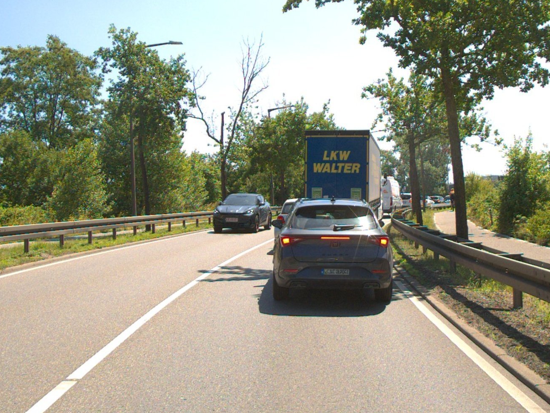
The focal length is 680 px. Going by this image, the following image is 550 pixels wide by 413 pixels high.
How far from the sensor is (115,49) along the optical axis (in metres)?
26.7

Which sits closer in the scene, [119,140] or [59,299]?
[59,299]

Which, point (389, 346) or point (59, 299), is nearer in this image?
point (389, 346)

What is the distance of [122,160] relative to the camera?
40.0 metres

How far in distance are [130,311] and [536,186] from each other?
17.8m

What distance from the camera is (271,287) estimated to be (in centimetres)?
1136

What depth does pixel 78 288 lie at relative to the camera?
429 inches

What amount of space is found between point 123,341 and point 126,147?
36207 mm

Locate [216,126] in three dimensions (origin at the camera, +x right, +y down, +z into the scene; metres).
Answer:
(-3.35, -4.34, 38.62)

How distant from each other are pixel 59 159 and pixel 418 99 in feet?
85.7

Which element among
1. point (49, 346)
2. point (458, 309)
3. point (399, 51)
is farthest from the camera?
point (399, 51)

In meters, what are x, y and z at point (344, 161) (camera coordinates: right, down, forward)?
(2.73, -1.69, 26.75)

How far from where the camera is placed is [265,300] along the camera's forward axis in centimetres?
985

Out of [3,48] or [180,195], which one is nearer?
[180,195]

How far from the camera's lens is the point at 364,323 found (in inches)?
318

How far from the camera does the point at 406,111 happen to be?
26681 millimetres

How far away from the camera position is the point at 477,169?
46.0 metres

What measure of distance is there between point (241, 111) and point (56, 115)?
71.2 ft

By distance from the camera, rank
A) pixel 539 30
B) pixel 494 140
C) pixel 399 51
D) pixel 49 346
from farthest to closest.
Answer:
pixel 494 140 → pixel 399 51 → pixel 539 30 → pixel 49 346

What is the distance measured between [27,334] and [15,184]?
119 ft

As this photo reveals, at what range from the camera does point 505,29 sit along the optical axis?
46.8 ft

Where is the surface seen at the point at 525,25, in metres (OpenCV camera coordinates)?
(5.23, -3.59, 14.05)

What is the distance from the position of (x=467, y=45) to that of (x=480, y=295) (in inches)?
336
